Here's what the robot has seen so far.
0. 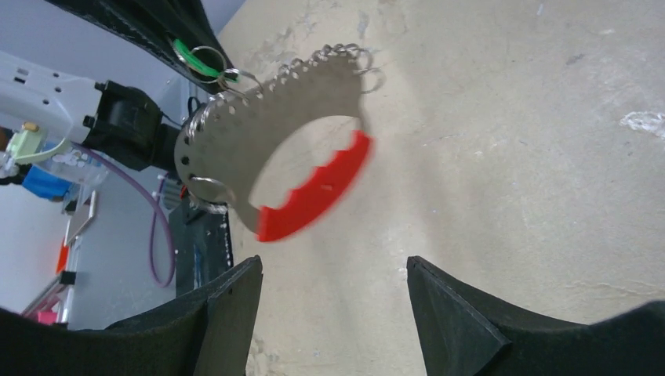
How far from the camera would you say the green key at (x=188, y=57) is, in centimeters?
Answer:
16.2
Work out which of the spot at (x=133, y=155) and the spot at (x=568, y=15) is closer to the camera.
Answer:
spot at (x=568, y=15)
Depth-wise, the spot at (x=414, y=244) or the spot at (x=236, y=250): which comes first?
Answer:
spot at (x=414, y=244)
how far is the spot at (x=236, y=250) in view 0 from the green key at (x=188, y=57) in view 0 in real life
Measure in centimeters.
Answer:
27.9
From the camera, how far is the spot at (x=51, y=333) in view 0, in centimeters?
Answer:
4.2
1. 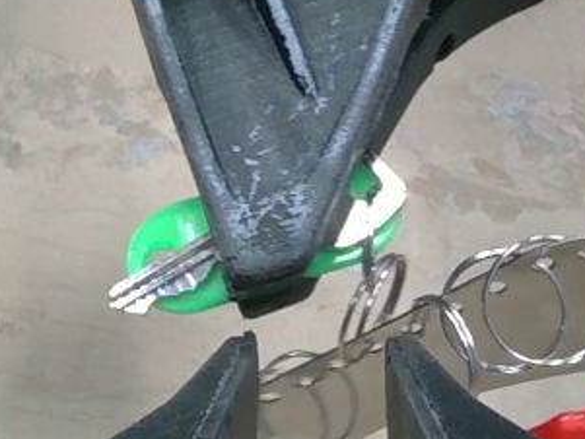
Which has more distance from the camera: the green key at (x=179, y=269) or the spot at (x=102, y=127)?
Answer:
spot at (x=102, y=127)
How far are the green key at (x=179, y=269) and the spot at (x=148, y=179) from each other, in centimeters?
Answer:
31.3
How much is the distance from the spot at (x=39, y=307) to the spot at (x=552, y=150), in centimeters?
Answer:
27.3
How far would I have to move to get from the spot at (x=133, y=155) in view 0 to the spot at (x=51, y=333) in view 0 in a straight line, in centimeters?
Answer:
44.6
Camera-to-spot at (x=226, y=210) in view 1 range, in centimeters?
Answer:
13.8
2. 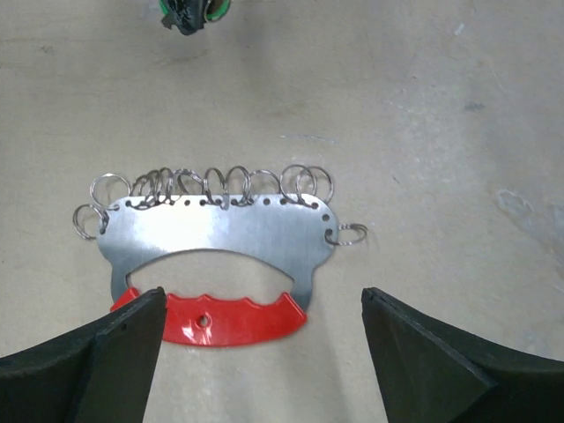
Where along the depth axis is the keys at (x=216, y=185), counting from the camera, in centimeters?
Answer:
24.1
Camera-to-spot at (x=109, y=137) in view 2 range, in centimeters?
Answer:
26.2
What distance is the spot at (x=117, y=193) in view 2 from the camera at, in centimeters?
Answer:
25.1
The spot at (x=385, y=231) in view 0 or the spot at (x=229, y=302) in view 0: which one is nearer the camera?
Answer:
spot at (x=229, y=302) in view 0
